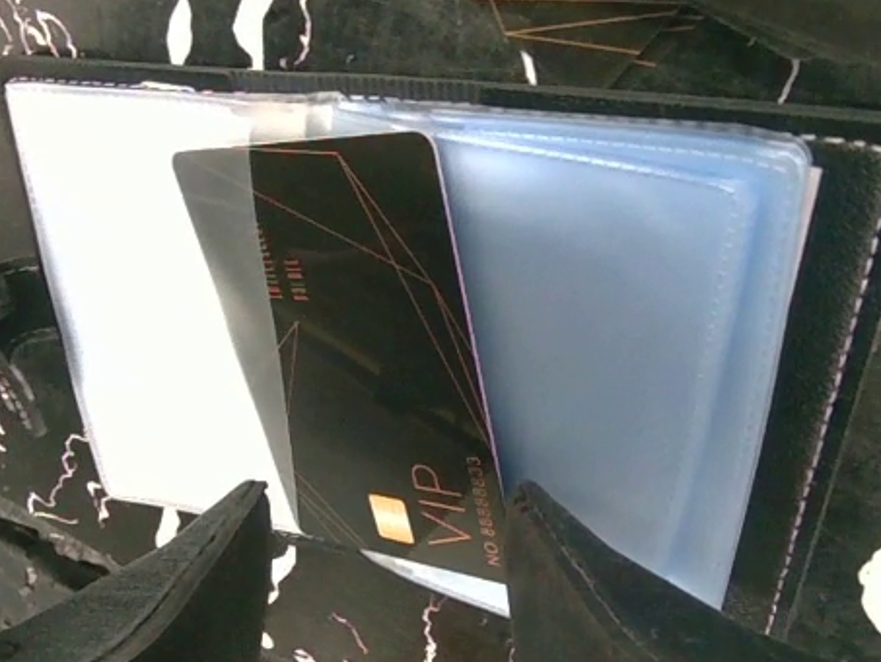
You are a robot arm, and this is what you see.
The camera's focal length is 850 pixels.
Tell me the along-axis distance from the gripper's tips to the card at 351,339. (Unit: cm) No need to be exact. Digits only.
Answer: 2
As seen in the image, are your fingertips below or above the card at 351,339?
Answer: below
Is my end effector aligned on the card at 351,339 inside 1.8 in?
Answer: yes
